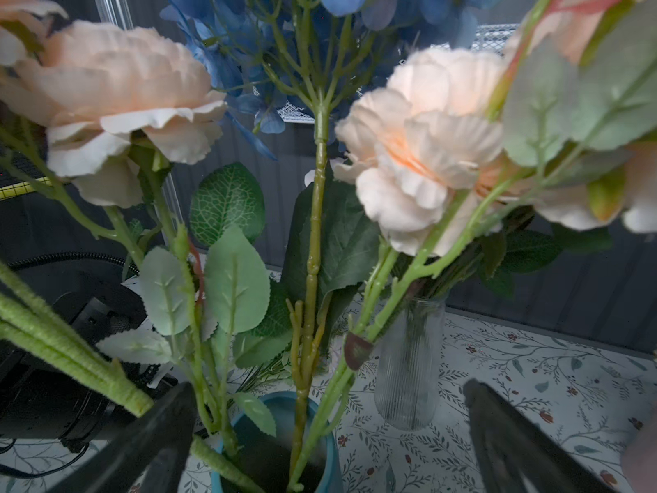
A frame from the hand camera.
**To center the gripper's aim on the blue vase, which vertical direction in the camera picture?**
Down

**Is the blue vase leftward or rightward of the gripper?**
Left

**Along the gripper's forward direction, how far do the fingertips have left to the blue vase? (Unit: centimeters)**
4.6 centimeters

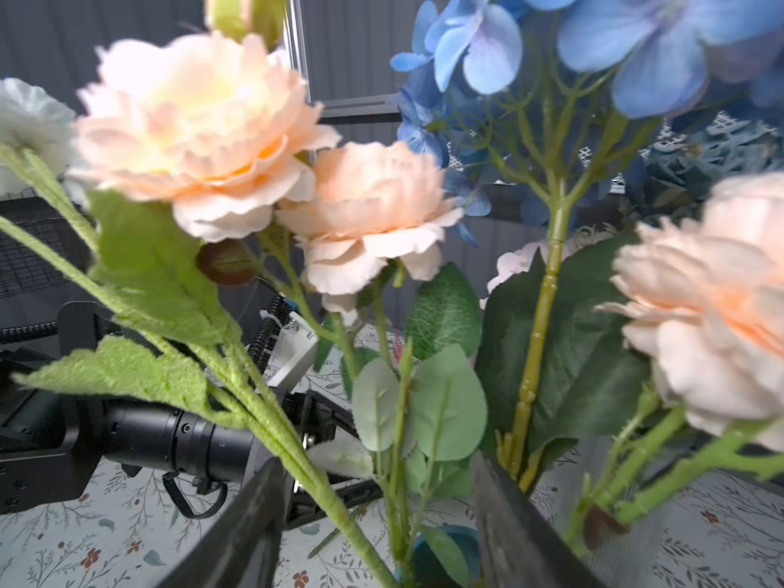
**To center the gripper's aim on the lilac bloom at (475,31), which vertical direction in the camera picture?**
Up

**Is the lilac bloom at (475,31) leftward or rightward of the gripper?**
Right

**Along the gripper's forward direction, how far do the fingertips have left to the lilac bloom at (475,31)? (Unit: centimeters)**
8.0 centimeters

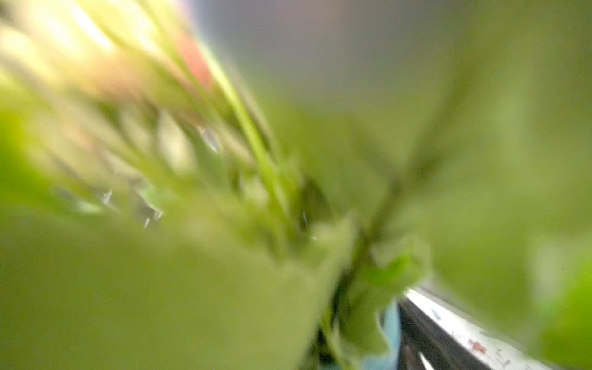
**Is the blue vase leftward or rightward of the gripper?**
Right

